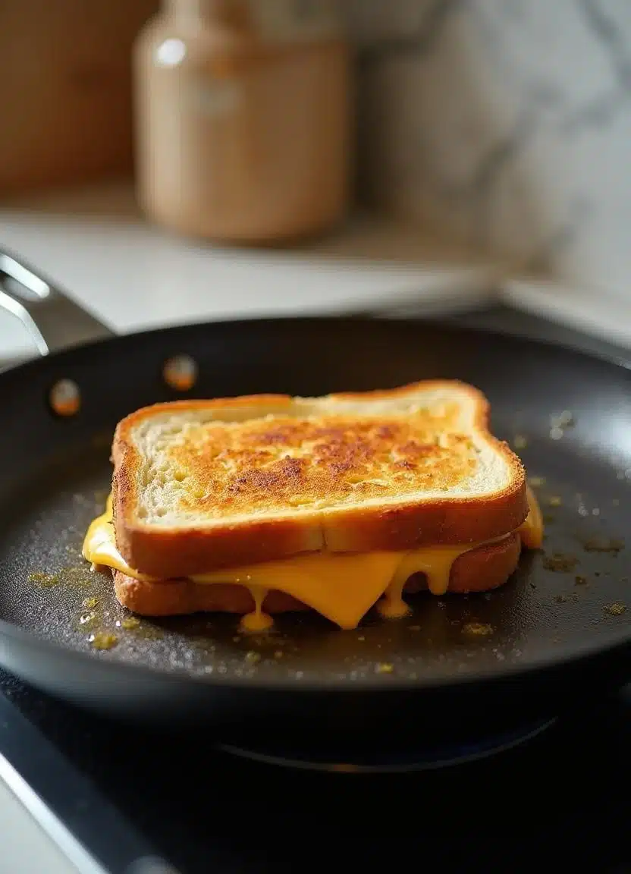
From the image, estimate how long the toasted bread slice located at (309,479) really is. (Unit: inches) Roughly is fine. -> It measures roughly 5 inches.
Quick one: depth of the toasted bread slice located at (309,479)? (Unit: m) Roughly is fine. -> Close to 0.50 metres.
